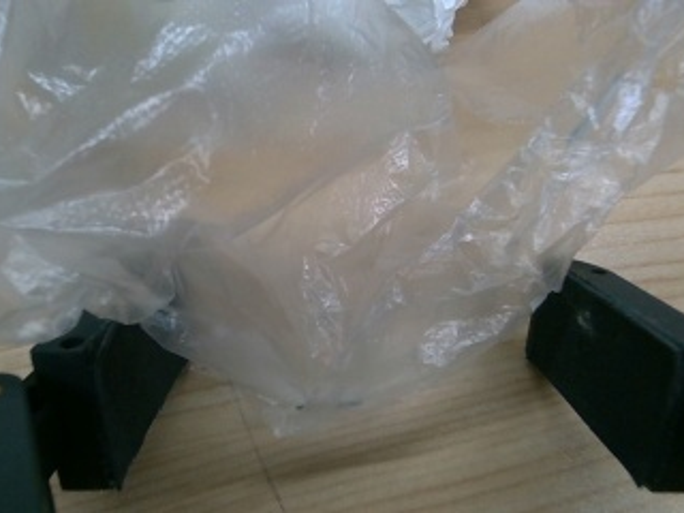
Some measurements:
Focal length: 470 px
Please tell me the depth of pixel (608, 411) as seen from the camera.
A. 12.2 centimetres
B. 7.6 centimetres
B. 7.6 centimetres
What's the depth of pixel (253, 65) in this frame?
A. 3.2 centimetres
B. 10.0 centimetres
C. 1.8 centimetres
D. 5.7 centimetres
B. 10.0 centimetres
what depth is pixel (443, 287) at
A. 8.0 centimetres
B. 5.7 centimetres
A. 8.0 centimetres
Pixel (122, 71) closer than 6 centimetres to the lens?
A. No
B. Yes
A. No
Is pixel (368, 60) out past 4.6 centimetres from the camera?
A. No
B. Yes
B. Yes
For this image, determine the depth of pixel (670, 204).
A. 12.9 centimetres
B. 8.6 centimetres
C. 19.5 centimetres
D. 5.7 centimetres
A. 12.9 centimetres
